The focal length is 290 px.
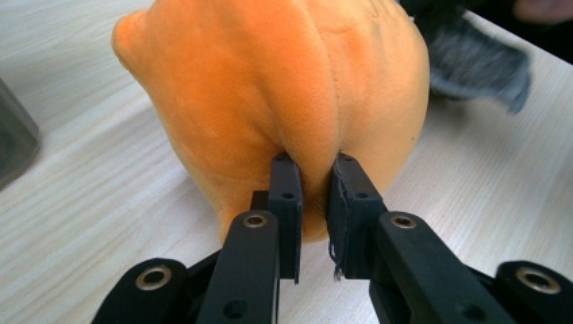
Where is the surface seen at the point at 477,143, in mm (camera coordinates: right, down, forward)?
(144, -13, 218)

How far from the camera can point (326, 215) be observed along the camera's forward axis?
9.7 centimetres

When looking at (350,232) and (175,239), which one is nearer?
(350,232)

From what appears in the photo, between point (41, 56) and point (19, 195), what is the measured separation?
114 millimetres

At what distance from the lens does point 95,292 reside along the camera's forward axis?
0.452ft

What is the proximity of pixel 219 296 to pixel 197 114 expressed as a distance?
61 mm

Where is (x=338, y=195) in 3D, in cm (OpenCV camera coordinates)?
(1.5, 1.0, 8.3)

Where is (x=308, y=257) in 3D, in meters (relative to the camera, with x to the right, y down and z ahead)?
(0.013, 0.052, 0.158)

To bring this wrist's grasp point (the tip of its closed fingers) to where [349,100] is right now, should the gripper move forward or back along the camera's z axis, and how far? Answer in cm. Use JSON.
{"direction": "back", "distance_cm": 2.3}

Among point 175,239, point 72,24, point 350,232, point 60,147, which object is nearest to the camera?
point 350,232

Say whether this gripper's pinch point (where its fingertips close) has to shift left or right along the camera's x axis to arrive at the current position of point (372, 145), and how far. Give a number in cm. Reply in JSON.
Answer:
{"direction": "right", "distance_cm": 2.0}

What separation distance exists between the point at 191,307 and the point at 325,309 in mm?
104

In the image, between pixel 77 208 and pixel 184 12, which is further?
pixel 77 208

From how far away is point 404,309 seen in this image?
6.5 cm

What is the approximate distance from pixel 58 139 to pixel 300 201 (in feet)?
0.581

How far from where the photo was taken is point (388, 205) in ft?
0.593

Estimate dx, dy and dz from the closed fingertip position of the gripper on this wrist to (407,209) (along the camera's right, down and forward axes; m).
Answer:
(0.065, 0.024, 0.068)

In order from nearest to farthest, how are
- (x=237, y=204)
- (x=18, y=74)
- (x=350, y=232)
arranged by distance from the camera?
1. (x=350, y=232)
2. (x=237, y=204)
3. (x=18, y=74)

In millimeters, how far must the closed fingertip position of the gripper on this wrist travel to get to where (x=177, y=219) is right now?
88

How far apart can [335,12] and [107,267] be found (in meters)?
0.153

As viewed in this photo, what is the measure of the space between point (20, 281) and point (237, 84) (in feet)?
0.472

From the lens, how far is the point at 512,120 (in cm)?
23.6

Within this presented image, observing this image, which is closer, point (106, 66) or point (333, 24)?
point (333, 24)

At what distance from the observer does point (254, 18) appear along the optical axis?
8.1 cm

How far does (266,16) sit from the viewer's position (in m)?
0.081

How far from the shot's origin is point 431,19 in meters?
0.164

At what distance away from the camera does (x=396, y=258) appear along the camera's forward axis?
2.39 inches
